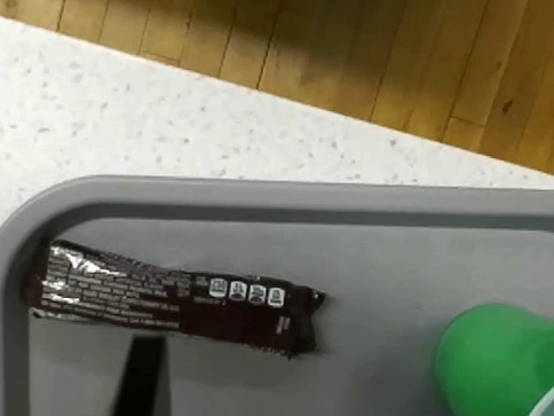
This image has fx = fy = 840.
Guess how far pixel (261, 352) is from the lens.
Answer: 38 centimeters
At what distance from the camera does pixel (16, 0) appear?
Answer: 116 centimeters
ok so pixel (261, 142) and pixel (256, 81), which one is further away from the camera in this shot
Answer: pixel (256, 81)
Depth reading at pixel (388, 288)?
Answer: 38 centimeters
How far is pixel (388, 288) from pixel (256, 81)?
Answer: 89 centimeters
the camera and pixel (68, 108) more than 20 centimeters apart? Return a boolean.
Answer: true
